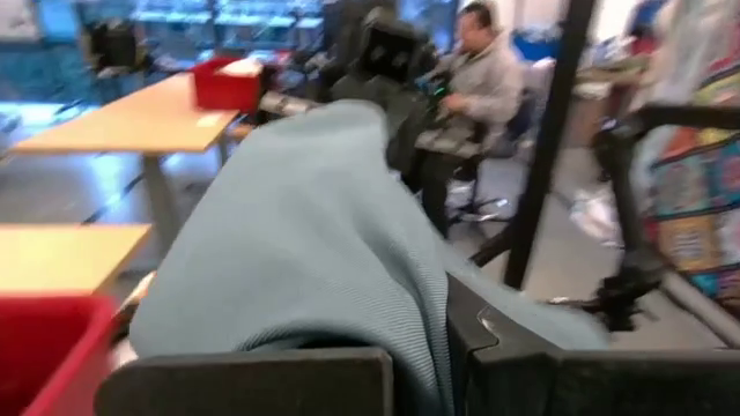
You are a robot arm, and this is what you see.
Question: Depth check: is the surface at [386, 44] in front of the surface at [465, 322] from the camera's point of view? Return a boolean.
Answer: False

Question: Depth check: is the surface at [570, 190] in front of the surface at [7, 245] from the camera's point of view? Return a boolean.
Answer: False

Question: Depth check: is the surface at [220, 114] in front of the surface at [185, 276] from the camera's point of view? Return a boolean.
Answer: False

Question: Is the surface at [195, 307] less than 0.039 metres from the camera? Return a boolean.
Answer: False

Question: Say how far the surface at [185, 276] is from the surface at [195, 307].
Answer: 0.008 metres.

Question: how far away is the surface at [7, 245] from the surface at [570, 190]
Answer: 3.615 metres.

Question: Using depth, how far is the surface at [220, 114] from the surface at [386, 44]?
Answer: 1.839 metres.

